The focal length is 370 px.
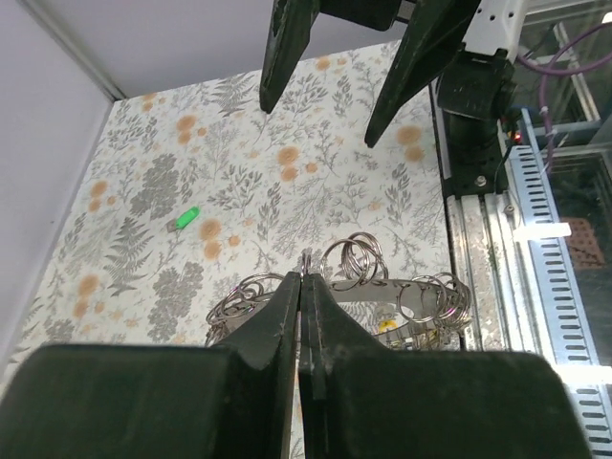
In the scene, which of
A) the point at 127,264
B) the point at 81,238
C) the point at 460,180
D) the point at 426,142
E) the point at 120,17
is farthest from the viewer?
the point at 120,17

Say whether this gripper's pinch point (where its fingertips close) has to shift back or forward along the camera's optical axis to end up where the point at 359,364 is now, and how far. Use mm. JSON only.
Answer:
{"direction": "back", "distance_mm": 117}

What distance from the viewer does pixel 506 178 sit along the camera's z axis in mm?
502

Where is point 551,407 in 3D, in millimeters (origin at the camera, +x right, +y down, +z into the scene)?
(20, 14, 30)

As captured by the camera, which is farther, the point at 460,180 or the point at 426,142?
the point at 426,142

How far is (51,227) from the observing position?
0.733m

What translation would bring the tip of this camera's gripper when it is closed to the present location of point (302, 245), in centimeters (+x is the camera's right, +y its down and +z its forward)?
(-0.5, -0.3, 40.3)

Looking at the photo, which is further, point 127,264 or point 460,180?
point 127,264

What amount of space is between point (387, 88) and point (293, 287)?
0.086 metres

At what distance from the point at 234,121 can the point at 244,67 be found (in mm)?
189

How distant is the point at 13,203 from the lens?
670mm

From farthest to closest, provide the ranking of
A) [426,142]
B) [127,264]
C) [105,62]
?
1. [105,62]
2. [127,264]
3. [426,142]

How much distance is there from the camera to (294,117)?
68.2cm

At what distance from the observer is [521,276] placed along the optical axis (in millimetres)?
446

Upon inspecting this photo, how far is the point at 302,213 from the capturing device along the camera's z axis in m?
0.578

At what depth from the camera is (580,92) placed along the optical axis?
54.2 centimetres

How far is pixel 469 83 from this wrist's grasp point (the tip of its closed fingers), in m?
0.392

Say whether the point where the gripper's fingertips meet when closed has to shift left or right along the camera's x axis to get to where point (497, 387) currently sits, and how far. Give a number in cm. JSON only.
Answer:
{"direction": "right", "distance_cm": 2.0}

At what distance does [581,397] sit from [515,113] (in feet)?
1.282

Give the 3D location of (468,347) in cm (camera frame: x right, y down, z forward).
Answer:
(18.5, 13.1, 42.8)

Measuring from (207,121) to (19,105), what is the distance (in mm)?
346

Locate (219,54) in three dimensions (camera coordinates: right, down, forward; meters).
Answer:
(-0.194, -0.394, 0.806)

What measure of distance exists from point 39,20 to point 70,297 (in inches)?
22.21

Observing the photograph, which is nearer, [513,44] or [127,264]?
[513,44]

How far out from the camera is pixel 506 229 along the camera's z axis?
0.477m

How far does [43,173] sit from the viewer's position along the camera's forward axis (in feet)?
2.393

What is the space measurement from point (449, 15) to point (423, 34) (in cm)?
3.2
